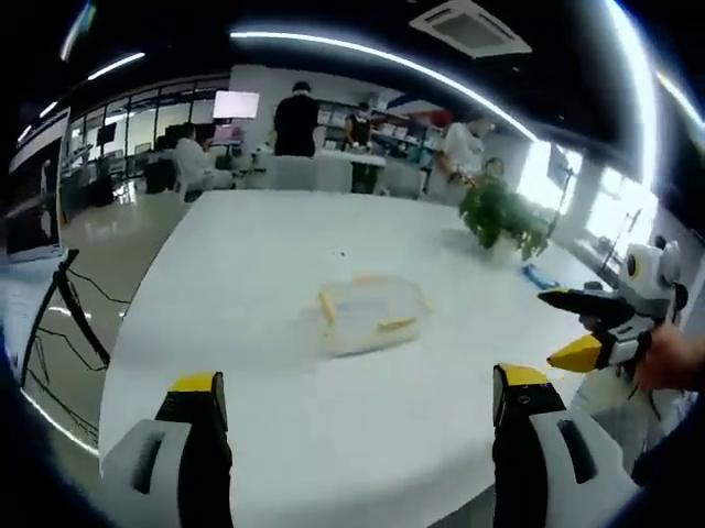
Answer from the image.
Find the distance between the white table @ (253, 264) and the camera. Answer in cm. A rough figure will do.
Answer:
50 cm
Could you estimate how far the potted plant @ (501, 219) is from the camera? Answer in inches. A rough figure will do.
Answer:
27 in
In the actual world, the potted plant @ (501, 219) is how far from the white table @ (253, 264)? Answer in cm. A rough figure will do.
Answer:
76 cm
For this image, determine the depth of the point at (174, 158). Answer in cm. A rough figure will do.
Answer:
150 cm
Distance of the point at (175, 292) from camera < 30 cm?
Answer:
no
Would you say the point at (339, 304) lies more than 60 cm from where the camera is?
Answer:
no
